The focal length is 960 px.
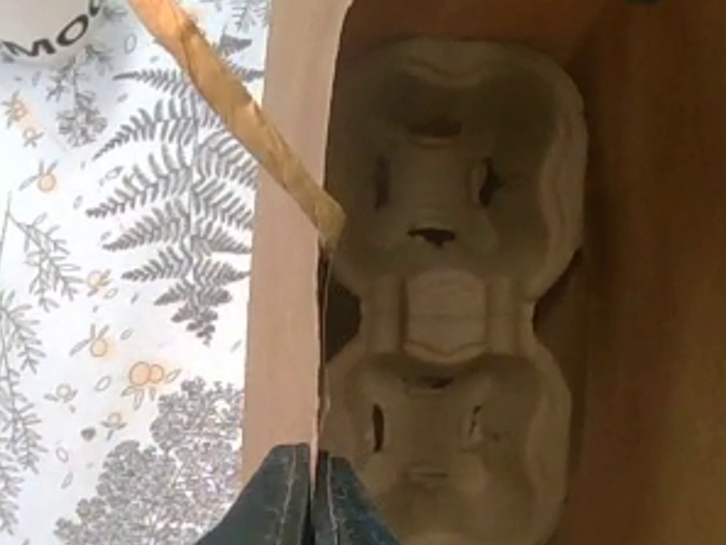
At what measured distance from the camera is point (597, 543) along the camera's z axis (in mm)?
357

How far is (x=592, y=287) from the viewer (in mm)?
395

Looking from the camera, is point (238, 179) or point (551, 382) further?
point (238, 179)

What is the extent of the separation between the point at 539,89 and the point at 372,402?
0.14m

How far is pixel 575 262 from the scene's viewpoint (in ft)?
1.33

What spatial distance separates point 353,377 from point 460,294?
5.5 cm

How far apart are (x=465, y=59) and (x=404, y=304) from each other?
99mm

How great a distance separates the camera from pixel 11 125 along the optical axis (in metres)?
0.48

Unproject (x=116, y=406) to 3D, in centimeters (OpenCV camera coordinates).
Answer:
(-11.7, 6.4, 44.7)

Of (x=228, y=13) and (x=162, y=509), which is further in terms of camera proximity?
(x=228, y=13)

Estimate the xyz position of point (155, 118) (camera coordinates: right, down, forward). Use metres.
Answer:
(-0.104, -0.076, 0.484)

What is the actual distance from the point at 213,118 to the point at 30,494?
0.20 m

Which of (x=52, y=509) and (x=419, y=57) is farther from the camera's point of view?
(x=52, y=509)

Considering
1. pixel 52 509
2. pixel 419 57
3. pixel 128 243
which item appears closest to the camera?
pixel 419 57

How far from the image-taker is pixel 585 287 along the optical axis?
1.322ft

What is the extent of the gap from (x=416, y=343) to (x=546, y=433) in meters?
0.07

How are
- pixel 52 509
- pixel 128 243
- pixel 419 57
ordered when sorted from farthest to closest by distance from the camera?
pixel 128 243, pixel 52 509, pixel 419 57

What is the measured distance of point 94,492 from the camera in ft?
1.43

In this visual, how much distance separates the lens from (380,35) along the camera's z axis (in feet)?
1.26

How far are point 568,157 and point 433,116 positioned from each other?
0.06 metres

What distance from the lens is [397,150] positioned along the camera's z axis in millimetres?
412

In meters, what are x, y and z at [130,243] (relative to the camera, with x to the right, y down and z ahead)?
(-0.114, -0.014, 0.467)

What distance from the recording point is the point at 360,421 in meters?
0.40
